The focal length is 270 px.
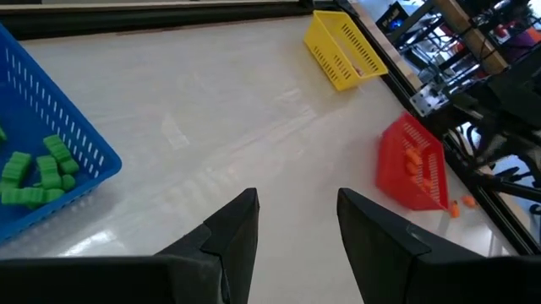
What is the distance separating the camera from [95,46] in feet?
0.997

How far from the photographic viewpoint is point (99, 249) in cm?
22.2

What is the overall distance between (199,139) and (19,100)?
0.161 m

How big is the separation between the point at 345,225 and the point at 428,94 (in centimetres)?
66.1

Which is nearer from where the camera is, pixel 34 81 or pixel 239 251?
pixel 239 251

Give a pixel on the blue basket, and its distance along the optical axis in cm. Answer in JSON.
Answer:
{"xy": [76, 148], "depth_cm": 22.2}

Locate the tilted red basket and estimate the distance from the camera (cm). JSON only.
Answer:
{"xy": [415, 165], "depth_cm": 50.7}

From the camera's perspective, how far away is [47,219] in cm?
21.3

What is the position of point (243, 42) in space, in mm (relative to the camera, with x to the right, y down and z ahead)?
(-48, -181, 443)

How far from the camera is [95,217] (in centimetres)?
23.1

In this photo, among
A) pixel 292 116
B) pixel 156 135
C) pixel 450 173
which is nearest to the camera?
pixel 156 135

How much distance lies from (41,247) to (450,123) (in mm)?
661

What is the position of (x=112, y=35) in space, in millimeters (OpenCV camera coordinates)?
(-191, -141, 321)

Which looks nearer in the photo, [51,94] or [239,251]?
[239,251]

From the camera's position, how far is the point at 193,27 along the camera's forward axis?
0.398 m

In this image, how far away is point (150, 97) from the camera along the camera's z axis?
12.26 inches

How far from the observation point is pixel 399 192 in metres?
0.447

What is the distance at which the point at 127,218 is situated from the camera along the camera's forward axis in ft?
0.801

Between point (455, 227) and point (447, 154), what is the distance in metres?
0.180
